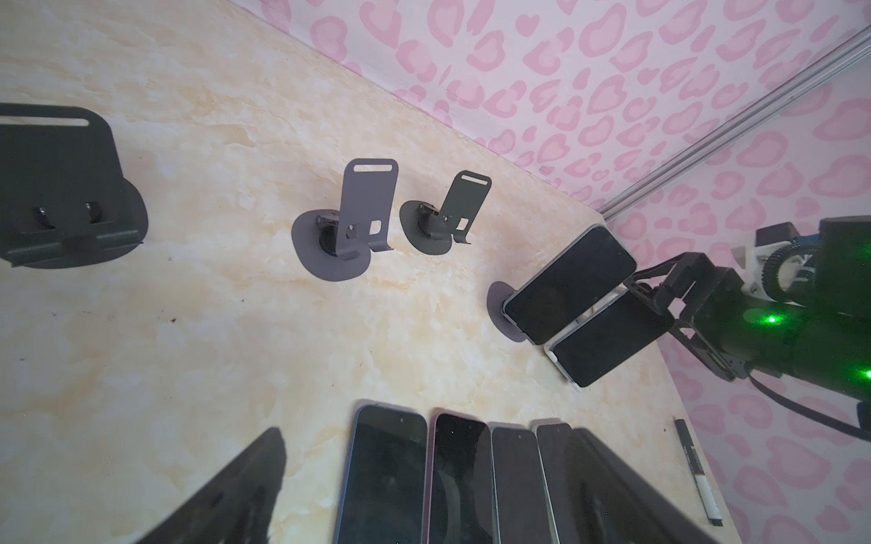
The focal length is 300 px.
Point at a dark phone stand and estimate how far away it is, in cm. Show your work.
Position in the image: (433, 235)
Edges: (408, 238), (486, 195)
Span in pixels = sqrt((486 - 408)^2 + (238 - 195)^2) = 89 px
Physical span: about 11.2 cm
Depth = focal length * physical span / span in pixels = 300 * 11.2 / 89 = 37.8 cm
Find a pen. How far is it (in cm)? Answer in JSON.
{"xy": [712, 511], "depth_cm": 48.6}
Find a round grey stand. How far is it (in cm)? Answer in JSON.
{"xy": [328, 267], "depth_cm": 31.5}
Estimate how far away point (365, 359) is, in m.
0.294
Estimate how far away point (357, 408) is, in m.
0.271
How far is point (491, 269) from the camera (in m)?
0.462
